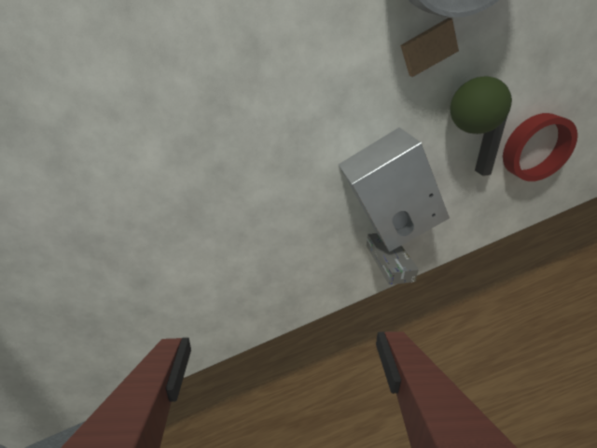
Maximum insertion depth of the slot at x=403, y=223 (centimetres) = 2
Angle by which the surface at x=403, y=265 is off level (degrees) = 89
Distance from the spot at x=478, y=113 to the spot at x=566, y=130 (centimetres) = 18
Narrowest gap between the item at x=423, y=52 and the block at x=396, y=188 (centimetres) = 6
